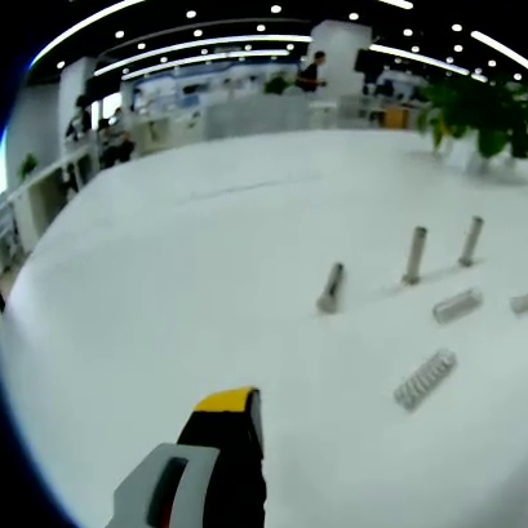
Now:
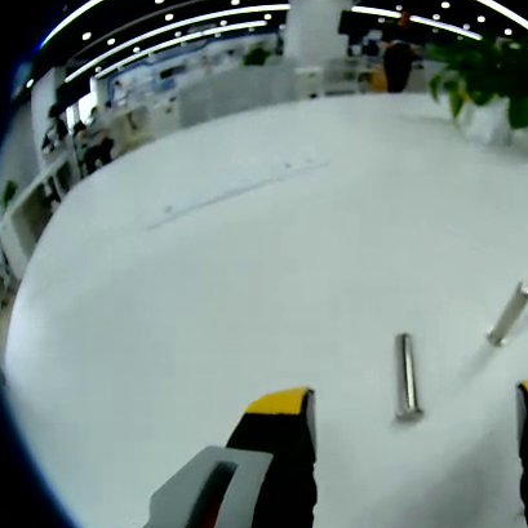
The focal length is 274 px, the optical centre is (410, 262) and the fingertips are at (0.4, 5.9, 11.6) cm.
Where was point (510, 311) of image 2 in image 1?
[414, 251]
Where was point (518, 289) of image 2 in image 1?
[419, 230]
